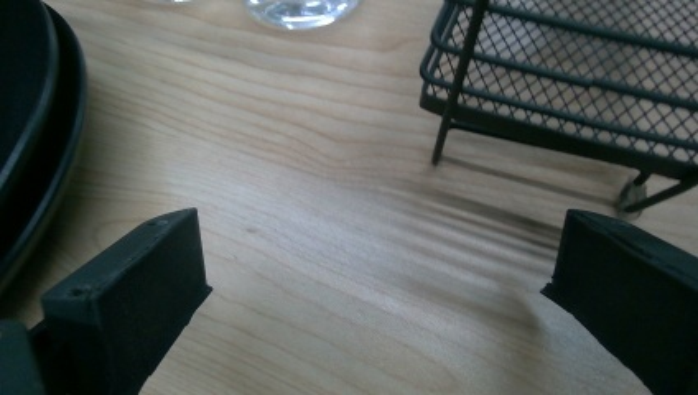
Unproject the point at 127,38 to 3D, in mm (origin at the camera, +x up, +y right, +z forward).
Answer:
(78, -108, 174)

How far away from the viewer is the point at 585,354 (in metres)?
0.10

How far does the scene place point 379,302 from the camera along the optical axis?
0.11m

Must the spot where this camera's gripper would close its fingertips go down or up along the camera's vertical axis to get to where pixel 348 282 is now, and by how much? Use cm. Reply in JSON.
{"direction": "down", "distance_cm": 2.0}

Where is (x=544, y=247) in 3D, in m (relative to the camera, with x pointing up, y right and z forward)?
(-0.016, 0.062, 0.113)

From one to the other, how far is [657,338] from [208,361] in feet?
0.34

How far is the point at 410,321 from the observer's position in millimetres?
104

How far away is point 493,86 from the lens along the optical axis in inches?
5.78

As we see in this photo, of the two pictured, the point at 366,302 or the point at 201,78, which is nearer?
the point at 366,302

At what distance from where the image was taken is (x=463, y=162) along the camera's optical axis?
0.426ft

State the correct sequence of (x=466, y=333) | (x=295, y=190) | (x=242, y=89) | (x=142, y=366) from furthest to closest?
1. (x=242, y=89)
2. (x=295, y=190)
3. (x=466, y=333)
4. (x=142, y=366)

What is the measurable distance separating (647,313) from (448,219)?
6.1 cm

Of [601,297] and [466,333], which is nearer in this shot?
[601,297]

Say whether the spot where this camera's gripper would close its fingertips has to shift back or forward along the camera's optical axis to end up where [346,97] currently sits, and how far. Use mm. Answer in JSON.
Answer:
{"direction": "forward", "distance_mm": 36}

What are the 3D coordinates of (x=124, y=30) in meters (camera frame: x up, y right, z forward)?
(0.084, -0.112, 0.178)

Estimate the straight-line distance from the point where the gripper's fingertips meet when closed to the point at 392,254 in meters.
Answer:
0.01

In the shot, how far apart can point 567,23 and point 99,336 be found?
10.2 cm

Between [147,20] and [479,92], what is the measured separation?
17.4 cm

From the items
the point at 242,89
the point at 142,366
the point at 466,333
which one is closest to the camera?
the point at 142,366

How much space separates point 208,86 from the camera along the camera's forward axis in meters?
0.16

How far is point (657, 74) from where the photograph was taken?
14.4 cm

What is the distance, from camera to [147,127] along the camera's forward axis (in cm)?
14.6

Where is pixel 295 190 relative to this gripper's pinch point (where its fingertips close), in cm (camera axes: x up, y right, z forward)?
(0.9, -2.7, 1.5)

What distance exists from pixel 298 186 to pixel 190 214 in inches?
2.18

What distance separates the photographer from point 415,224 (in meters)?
0.12

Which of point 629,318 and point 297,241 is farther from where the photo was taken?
point 297,241

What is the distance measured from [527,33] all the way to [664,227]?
0.317 feet
